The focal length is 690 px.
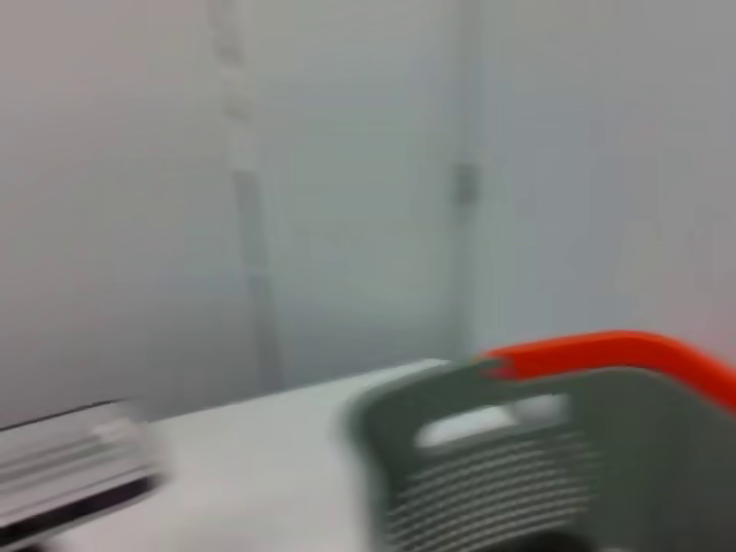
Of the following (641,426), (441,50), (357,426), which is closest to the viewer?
(357,426)

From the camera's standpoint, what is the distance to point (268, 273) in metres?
0.797

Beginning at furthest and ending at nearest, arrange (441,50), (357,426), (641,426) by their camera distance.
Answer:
(441,50)
(641,426)
(357,426)

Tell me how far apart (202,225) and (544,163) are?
0.359 m

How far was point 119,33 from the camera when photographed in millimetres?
644

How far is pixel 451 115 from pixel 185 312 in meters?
0.371

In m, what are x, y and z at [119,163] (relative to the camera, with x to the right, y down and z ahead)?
(-0.251, -0.114, 0.689)

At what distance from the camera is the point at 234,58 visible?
685 millimetres

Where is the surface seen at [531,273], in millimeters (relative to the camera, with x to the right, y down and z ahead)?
(166, -7, 734)

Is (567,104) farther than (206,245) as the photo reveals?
No

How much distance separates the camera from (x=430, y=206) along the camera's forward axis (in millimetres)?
823

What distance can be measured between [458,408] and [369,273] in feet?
1.357

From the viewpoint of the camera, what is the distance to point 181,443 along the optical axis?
654 mm

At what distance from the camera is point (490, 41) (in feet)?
2.367

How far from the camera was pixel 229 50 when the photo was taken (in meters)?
0.680

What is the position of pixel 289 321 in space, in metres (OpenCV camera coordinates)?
(-0.103, 0.050, 0.836)

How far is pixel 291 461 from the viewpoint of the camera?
633mm

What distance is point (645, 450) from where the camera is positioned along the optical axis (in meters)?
0.511

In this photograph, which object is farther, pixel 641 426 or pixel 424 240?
pixel 424 240

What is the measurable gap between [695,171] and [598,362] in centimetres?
15.7

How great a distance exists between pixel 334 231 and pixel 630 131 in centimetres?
35.5

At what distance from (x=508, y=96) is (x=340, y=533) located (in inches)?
17.61

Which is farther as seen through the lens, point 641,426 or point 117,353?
point 117,353
